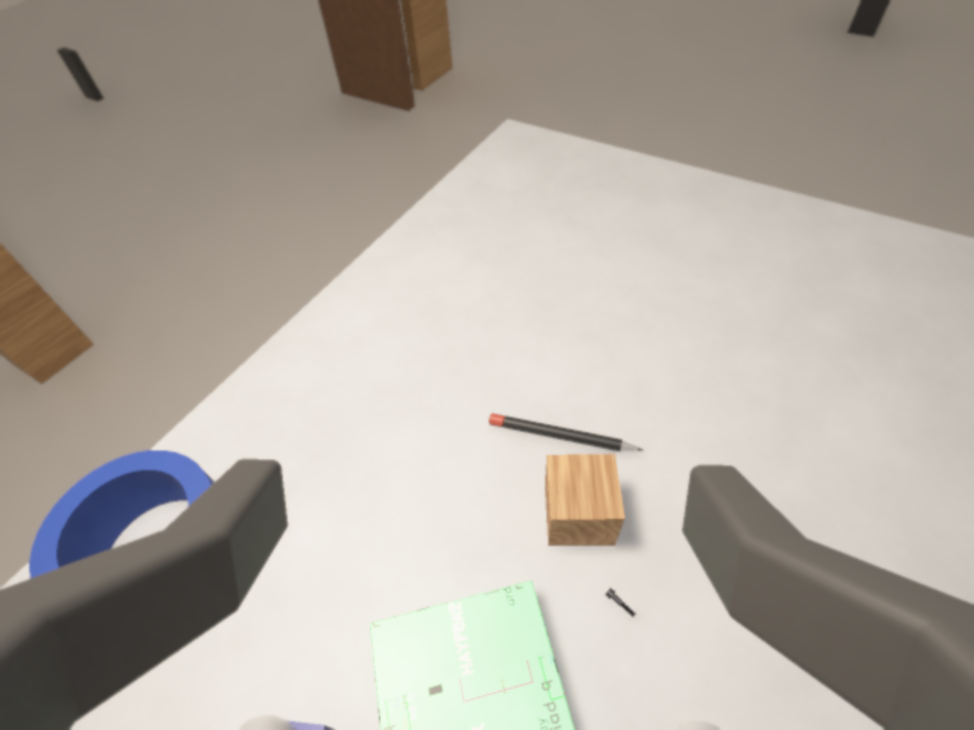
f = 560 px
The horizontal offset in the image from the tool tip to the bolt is 8 centimetres right.
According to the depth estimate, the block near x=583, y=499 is 34 centimetres from the camera.
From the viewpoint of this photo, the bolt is 34 centimetres away.
